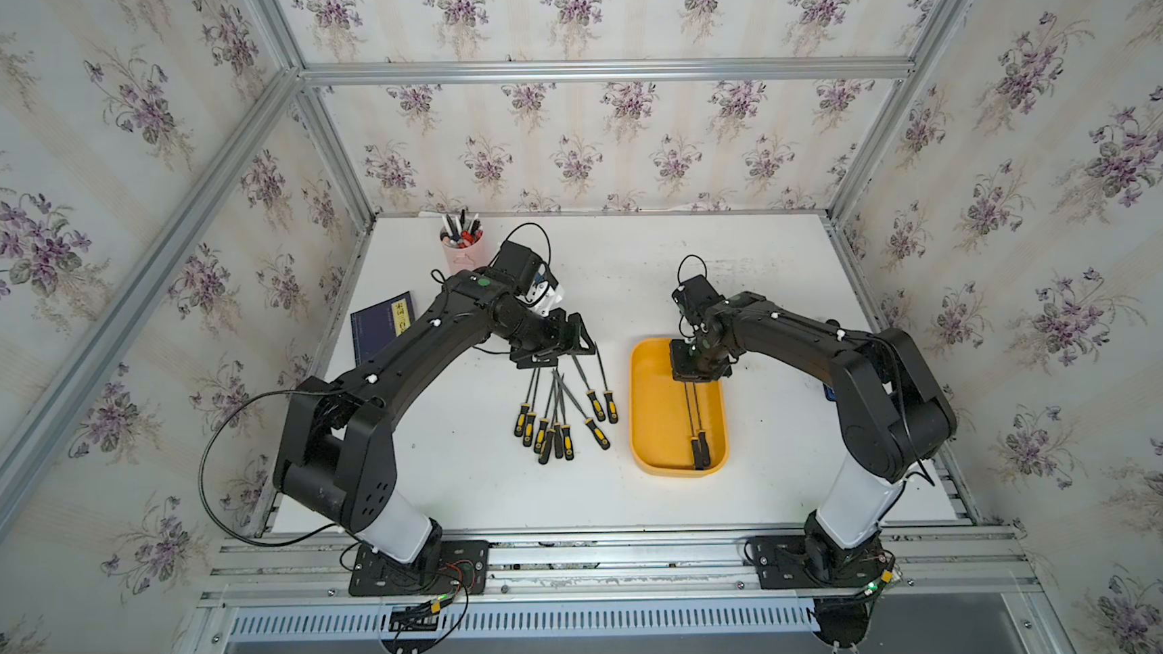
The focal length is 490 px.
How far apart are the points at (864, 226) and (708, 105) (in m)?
0.49
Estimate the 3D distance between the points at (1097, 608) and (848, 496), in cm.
42.0
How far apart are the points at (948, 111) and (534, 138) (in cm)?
81.2
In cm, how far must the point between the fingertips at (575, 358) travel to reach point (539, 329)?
11.8
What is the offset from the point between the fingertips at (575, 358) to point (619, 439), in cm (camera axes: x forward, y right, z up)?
5.5, 7.6, -15.4
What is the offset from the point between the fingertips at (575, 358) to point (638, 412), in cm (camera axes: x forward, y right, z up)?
8.4, 11.3, -11.5
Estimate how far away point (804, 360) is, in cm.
57.6
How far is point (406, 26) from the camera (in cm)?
92.7
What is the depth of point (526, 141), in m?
1.12
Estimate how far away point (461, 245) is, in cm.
100.3
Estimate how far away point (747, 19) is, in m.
0.93
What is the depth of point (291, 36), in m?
0.91
